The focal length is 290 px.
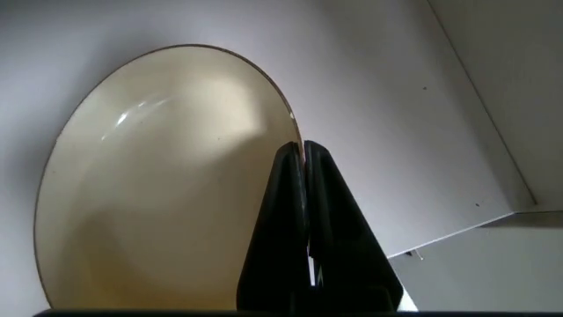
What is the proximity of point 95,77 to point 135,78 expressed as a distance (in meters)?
0.074

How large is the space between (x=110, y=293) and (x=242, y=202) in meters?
0.077

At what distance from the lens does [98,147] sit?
0.155m

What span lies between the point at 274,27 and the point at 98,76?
0.129 meters

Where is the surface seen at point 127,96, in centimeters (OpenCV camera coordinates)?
(-8.3, -3.3, 15.5)

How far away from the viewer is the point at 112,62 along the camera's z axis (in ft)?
0.666

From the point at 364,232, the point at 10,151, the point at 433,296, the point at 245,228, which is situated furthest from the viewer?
the point at 433,296

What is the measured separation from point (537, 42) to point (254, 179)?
5.79 inches

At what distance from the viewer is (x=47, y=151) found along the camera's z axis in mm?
187

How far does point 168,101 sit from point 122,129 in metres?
0.030

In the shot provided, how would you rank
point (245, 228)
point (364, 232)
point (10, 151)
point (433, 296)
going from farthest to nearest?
point (433, 296), point (10, 151), point (245, 228), point (364, 232)

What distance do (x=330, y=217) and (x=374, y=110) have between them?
12.6 centimetres

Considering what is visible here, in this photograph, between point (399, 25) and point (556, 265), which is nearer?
point (556, 265)

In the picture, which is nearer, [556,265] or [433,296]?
[556,265]

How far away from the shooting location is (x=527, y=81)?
14.2cm

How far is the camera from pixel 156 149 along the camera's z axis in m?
0.159

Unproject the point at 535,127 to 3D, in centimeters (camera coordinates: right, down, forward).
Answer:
(13.2, -1.6, 14.7)

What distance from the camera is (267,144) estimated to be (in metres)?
0.141

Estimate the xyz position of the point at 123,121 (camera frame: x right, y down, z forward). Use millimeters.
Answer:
(-87, -20, 159)

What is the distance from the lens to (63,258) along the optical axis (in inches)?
5.46

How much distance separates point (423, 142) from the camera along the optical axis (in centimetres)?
18.1

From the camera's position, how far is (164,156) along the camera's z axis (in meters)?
0.158

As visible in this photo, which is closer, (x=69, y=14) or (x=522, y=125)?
(x=522, y=125)
